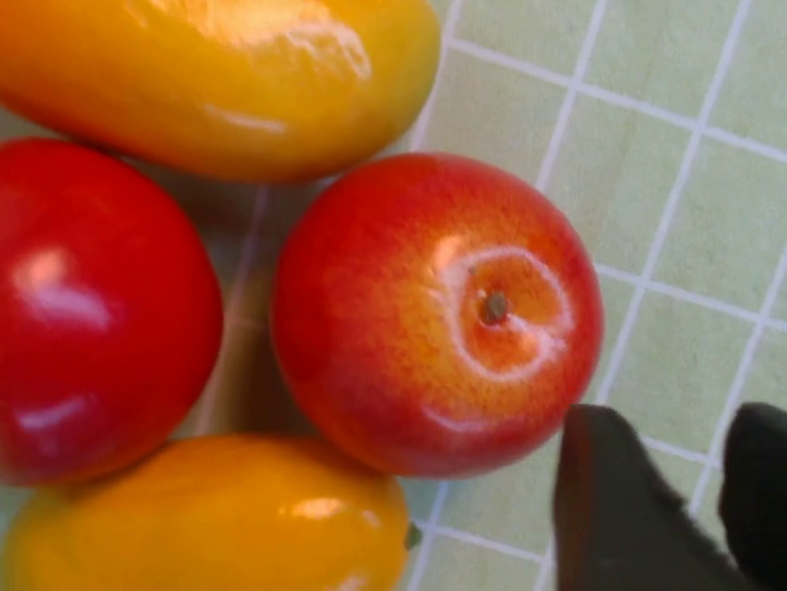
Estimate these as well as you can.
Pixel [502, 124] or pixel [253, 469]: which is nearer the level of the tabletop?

Pixel [502, 124].

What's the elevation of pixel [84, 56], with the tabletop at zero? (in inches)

2.2 inches.

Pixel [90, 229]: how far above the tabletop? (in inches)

2.4 inches.

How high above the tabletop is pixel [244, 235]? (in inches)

0.0 inches.

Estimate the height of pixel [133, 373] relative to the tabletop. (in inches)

2.5 inches.

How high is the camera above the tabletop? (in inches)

8.9 inches.

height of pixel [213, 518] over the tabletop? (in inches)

2.0 inches.

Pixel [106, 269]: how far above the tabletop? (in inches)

2.5 inches.

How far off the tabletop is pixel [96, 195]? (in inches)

2.2 inches.

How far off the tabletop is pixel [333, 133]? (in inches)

1.7 inches.

